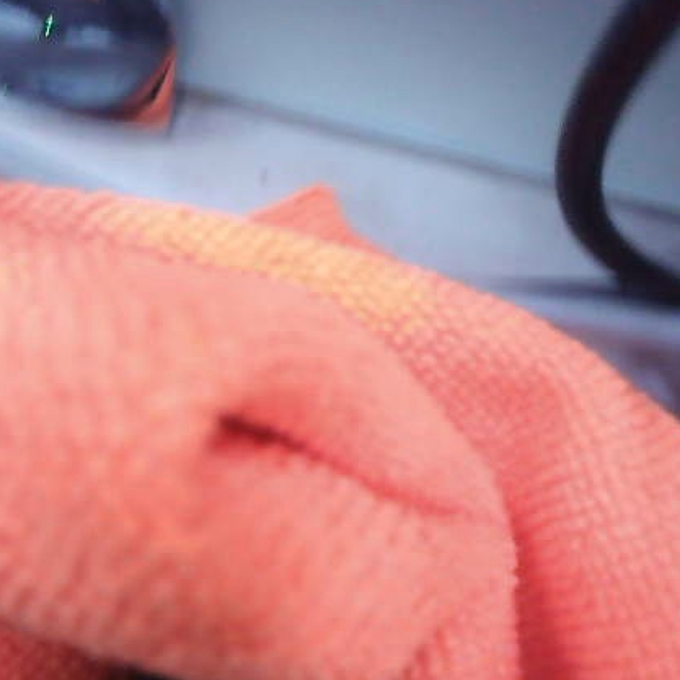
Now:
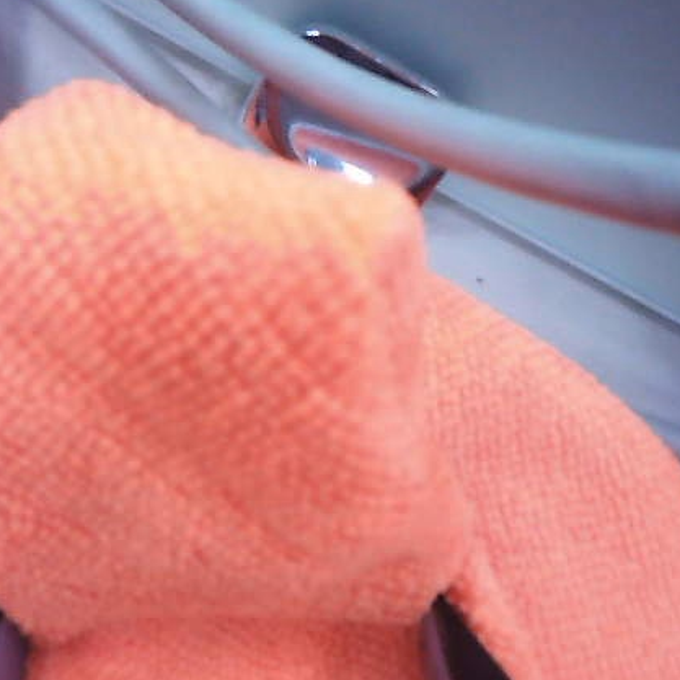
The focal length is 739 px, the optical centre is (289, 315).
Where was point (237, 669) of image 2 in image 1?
out of view
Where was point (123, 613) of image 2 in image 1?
out of view
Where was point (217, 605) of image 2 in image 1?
out of view
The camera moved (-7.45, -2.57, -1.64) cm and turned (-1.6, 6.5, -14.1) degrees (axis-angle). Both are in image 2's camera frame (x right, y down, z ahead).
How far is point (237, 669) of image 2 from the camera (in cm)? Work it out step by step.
Same point in image 1: out of view, so can't triangulate
Depth ~ 8.1 cm
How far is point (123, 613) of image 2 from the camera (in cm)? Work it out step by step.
Same point in image 1: out of view, so can't triangulate
Depth ~ 7.9 cm
